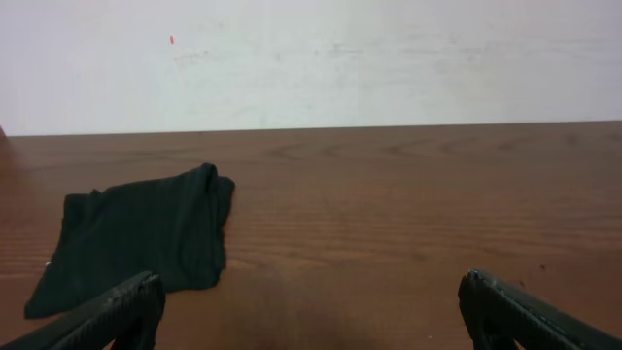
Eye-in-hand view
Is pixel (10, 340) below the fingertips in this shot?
yes
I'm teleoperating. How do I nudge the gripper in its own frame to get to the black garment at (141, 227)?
left: 18.6 cm; down: 12.8 cm; forward: 20.8 cm
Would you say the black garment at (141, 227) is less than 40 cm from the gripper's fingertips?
yes
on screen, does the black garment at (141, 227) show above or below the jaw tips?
above
